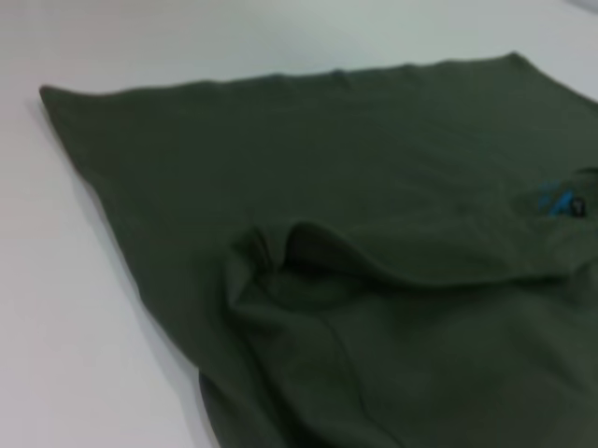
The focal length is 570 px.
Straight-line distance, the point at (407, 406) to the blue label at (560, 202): 239mm.
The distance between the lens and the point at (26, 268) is 291mm.
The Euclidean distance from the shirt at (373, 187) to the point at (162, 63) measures 244mm.
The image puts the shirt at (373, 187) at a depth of 398mm.
